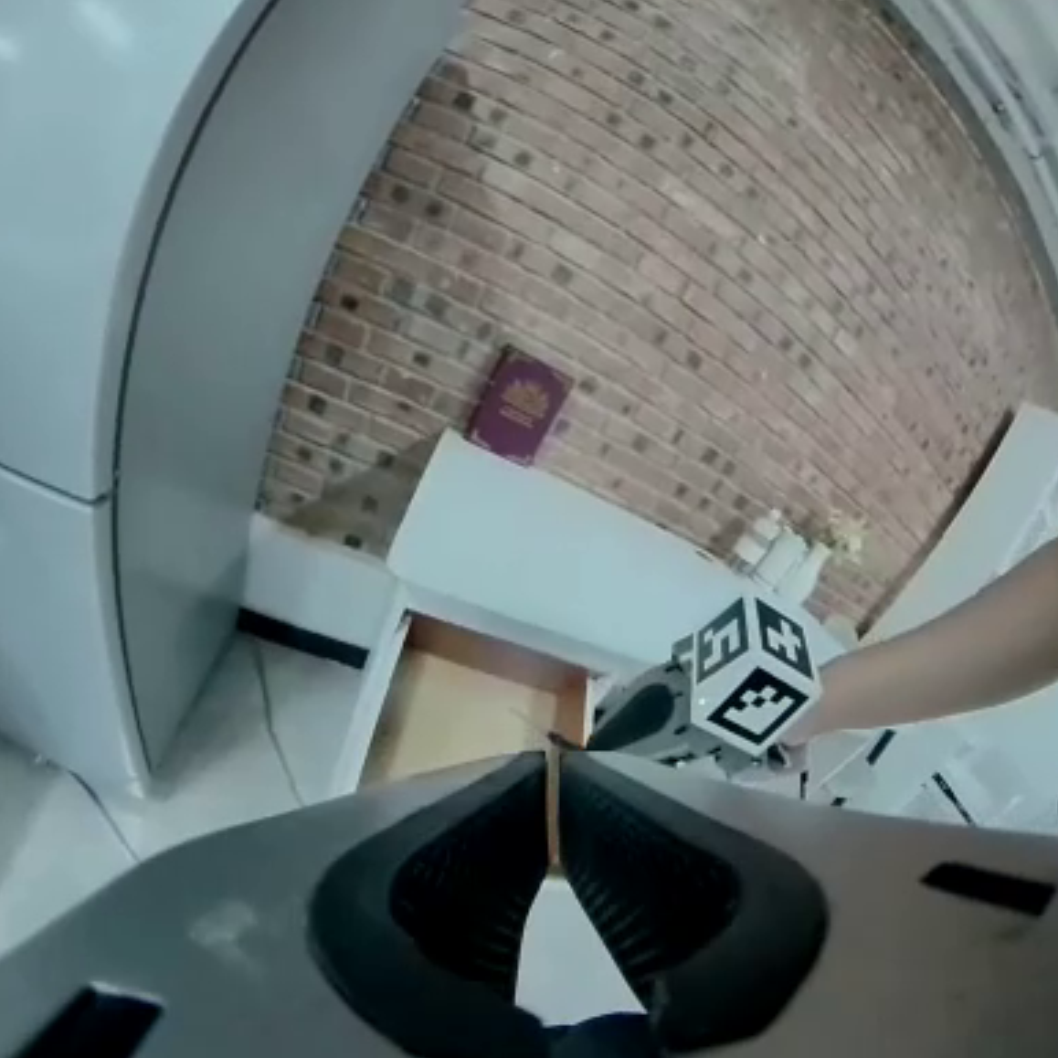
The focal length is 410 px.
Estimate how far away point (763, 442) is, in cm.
102.3
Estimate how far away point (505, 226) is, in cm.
70.4
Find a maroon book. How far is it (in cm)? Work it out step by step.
Location: (524, 396)
Endpoints: (487, 392), (553, 425)
Apparent size = √((553 - 487)² + (425 - 392)²) = 74 px
Real size ≈ 15.7 cm
Distance from the camera = focal length × real size / apparent size = 410 × 15.7 / 74 = 87.0 cm
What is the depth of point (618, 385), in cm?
90.1
